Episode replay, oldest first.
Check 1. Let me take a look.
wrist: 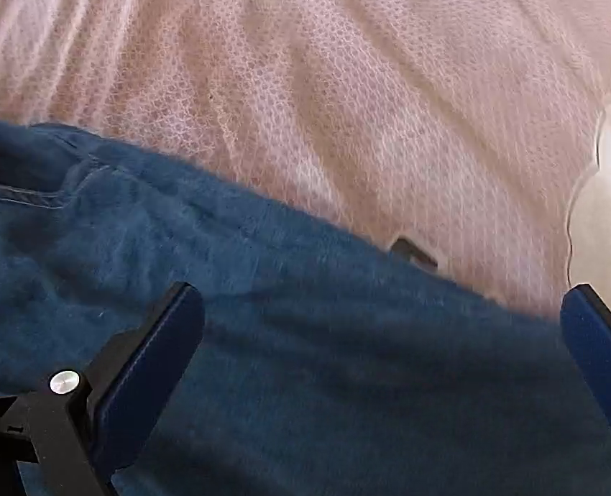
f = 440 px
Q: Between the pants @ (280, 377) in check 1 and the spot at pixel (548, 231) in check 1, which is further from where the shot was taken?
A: spot at pixel (548, 231) in check 1
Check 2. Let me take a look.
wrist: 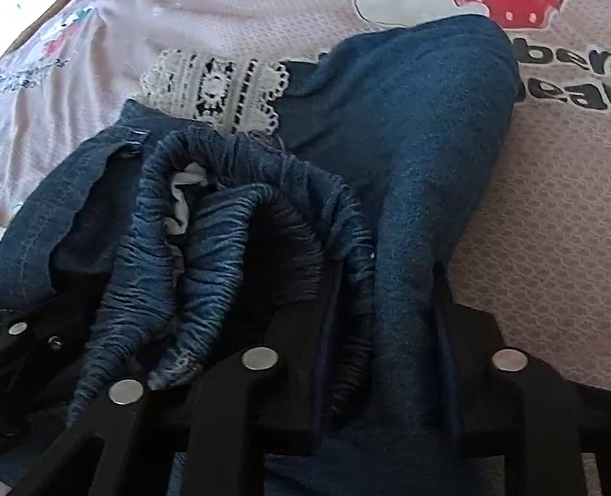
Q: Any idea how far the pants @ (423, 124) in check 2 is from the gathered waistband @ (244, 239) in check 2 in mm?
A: 62
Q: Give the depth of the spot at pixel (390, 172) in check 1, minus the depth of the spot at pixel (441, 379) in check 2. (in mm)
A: 85
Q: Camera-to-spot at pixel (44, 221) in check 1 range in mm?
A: 152
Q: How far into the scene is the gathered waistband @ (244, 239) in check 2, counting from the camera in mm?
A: 112
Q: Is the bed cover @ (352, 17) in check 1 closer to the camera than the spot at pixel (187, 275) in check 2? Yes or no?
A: no
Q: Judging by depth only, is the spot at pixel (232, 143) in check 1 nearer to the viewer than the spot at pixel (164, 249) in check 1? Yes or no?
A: no
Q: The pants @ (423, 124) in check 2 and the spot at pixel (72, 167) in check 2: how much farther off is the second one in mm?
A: 29
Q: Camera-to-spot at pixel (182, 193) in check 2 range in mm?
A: 120
